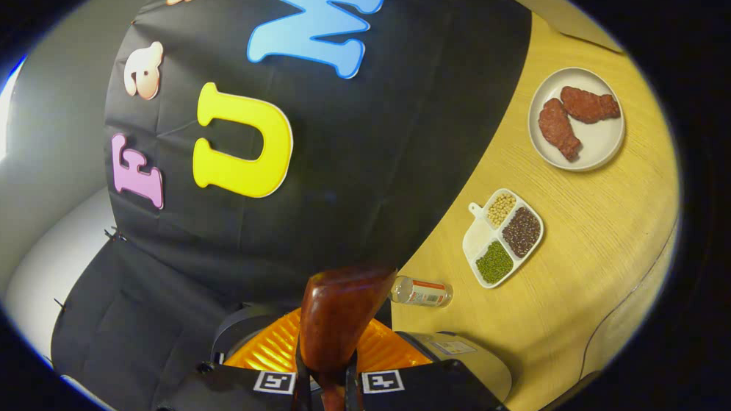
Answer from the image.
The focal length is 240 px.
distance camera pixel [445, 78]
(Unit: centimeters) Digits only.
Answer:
43
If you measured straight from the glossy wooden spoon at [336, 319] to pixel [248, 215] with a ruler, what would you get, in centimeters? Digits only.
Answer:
56
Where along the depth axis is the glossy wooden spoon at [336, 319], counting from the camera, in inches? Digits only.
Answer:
3
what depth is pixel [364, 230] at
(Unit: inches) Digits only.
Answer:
24
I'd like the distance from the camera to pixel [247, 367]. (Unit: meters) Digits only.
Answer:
0.06
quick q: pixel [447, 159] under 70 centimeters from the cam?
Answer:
yes
